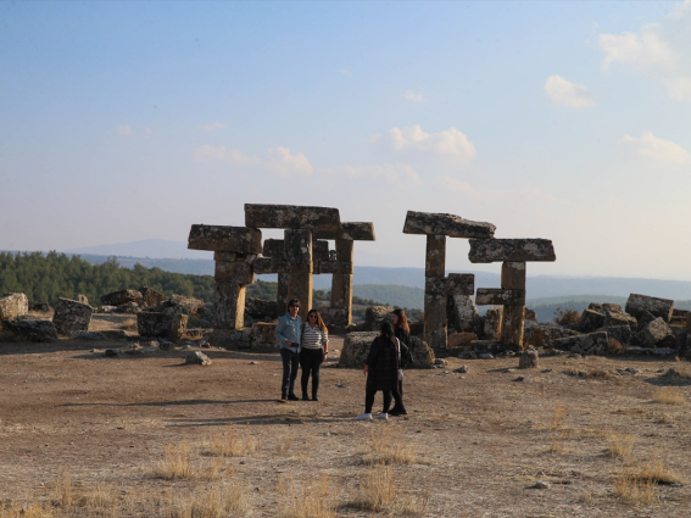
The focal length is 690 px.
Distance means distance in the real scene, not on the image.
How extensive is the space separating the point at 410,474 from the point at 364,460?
727 millimetres

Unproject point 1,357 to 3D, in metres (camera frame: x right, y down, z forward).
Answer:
(-8.37, 2.40, 16.65)

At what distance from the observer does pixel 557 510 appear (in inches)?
262

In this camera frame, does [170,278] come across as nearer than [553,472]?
No

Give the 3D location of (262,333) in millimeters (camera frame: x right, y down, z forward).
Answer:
(-2424, 2175, 20083)

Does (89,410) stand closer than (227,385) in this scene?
Yes

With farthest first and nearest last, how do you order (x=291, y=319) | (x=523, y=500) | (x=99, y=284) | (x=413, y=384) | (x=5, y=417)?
(x=99, y=284) > (x=413, y=384) > (x=291, y=319) > (x=5, y=417) > (x=523, y=500)

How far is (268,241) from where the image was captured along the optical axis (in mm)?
27061

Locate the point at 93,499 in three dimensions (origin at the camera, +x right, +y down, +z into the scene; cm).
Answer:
(-234, 222, 634)

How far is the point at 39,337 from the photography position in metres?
18.8

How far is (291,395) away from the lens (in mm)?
12731

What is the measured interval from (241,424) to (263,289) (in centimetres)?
6188

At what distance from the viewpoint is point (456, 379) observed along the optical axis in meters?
15.8

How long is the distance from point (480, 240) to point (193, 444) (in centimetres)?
1391

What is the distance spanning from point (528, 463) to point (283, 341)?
535cm

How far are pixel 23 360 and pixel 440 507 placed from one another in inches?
513

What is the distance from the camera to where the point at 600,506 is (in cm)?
679

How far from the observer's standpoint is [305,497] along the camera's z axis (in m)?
6.24

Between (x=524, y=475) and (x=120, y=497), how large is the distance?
441 cm

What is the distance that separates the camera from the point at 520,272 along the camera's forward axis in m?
21.1

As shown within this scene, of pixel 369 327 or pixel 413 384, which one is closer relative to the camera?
pixel 413 384

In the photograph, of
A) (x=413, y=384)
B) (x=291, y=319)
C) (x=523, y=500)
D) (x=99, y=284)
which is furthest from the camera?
(x=99, y=284)

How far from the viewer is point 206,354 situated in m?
18.4
